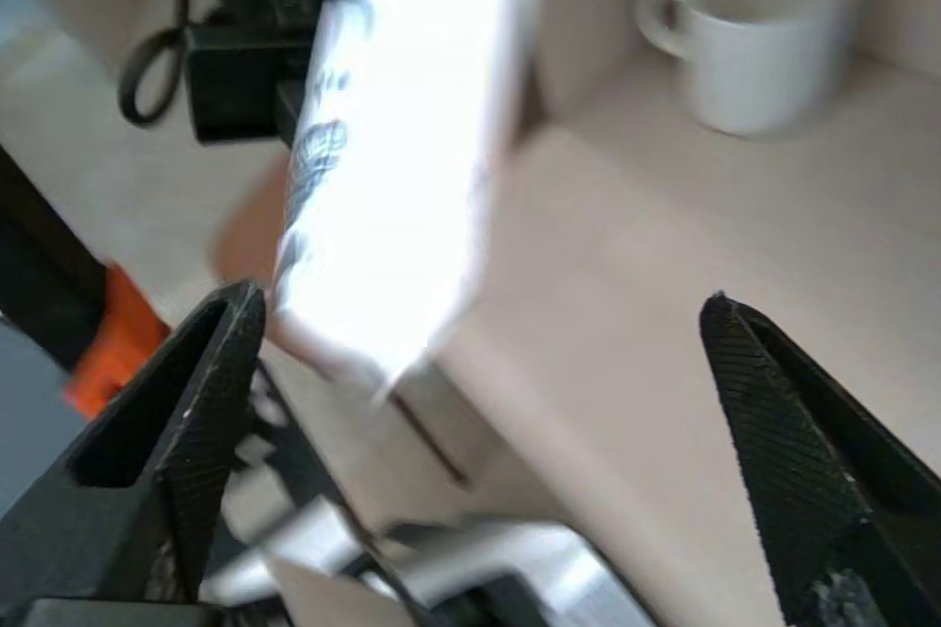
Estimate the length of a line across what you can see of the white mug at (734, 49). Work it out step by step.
Real span ≈ 12.1 cm
Endpoints: (660, 49), (847, 49)
Span in pixels = 847 − 660 = 187 px
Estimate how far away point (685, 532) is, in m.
0.345
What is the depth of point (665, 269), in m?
0.422
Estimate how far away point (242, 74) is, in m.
0.284
